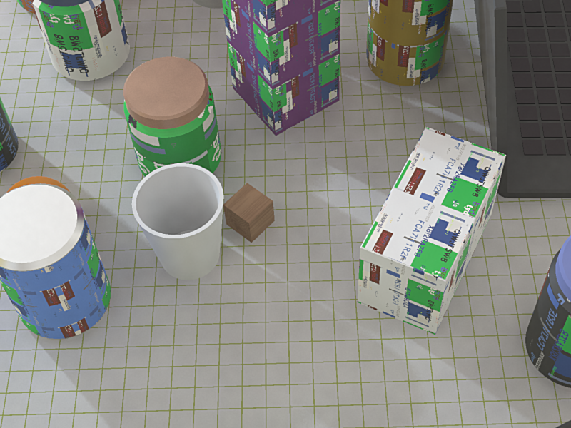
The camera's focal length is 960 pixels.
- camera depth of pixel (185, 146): 77.0 cm
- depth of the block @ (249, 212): 76.8 cm
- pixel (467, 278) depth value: 75.9 cm
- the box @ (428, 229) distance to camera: 69.0 cm
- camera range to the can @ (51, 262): 65.6 cm
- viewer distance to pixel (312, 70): 81.3 cm
